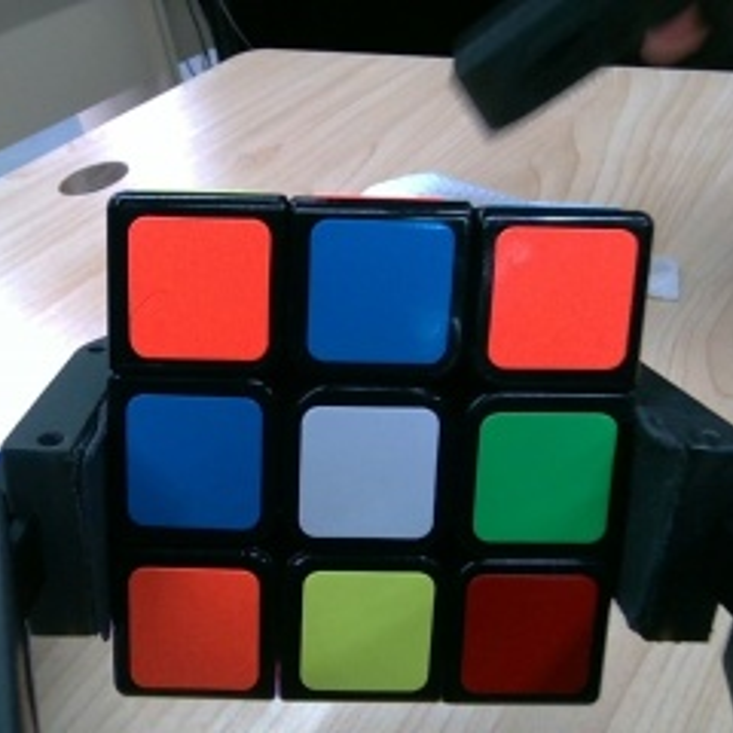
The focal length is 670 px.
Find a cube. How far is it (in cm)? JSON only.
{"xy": [377, 444], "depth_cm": 7.9}
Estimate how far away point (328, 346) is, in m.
0.078
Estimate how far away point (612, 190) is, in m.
0.315
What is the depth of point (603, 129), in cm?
36.2
